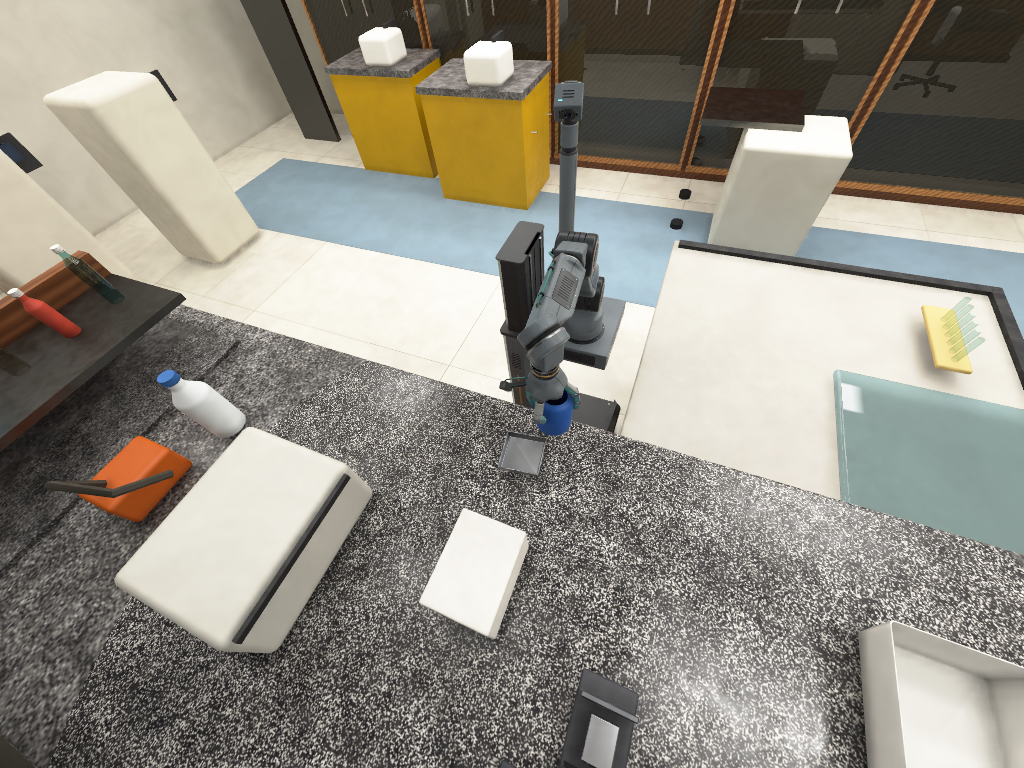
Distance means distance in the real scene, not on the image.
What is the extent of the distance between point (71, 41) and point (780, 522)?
6494mm

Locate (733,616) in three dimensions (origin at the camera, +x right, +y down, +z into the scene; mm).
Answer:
(544, 571, 963)

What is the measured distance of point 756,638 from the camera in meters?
0.933

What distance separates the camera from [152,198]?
10.249 ft

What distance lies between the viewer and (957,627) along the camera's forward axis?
913mm

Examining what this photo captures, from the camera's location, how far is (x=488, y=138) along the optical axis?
10.821 ft

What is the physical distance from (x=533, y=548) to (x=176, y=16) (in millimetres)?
6595

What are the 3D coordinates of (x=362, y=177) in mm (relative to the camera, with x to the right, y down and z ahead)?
(-1660, -2293, 4352)

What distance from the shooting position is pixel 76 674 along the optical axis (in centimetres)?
100.9

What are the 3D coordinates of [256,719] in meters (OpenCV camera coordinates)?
(-0.602, 0.791, 0.924)

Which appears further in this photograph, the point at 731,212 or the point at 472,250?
the point at 472,250

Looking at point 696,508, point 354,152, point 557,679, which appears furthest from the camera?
point 354,152

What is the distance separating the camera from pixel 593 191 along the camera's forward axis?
379.7cm

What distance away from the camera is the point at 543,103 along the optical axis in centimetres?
338.0

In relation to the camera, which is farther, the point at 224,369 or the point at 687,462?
the point at 224,369

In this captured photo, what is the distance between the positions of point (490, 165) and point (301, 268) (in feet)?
6.258

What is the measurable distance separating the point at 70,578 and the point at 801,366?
250.2 cm

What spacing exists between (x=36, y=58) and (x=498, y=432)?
5.578 meters

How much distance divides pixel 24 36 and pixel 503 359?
5060mm

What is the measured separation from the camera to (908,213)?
10.507 ft

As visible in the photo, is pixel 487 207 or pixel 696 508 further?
pixel 487 207

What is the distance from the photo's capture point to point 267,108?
17.653ft

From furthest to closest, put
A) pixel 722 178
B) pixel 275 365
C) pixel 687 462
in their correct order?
pixel 722 178, pixel 275 365, pixel 687 462
